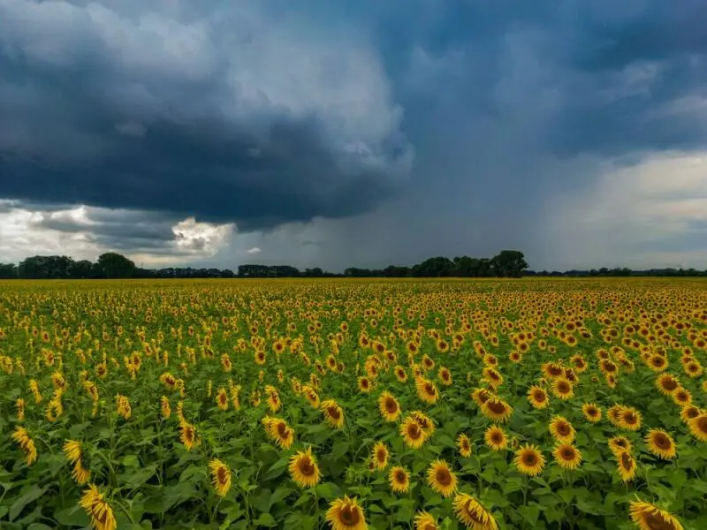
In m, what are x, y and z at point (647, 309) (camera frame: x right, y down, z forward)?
(12.26, 1.86, 19.19)

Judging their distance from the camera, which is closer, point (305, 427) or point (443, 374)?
point (305, 427)

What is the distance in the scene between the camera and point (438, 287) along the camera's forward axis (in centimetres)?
4322

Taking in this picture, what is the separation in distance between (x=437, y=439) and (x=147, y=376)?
551cm

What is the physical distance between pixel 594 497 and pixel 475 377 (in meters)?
3.57

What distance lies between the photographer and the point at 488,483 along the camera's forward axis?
4426 millimetres

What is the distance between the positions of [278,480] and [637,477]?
3.52 metres

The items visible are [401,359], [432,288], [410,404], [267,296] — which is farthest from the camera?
[432,288]

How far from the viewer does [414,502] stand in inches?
140

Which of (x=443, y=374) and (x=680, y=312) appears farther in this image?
(x=680, y=312)

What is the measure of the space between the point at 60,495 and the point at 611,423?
20.2 ft

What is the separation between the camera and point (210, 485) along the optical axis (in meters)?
4.02

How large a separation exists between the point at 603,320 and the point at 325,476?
10.6 metres

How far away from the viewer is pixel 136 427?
241 inches

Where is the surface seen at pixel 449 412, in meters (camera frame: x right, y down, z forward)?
(1.21, 1.86, 5.82)

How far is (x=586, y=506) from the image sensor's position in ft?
12.4

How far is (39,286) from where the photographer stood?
157 ft

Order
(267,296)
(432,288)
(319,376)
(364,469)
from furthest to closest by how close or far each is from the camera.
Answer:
(432,288), (267,296), (319,376), (364,469)

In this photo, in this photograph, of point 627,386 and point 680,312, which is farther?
point 680,312

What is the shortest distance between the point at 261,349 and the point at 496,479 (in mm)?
6215

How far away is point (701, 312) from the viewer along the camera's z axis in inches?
578

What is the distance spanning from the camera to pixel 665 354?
7.42m

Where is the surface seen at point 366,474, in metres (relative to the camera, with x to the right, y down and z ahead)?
(0.11, 1.83, 4.02)
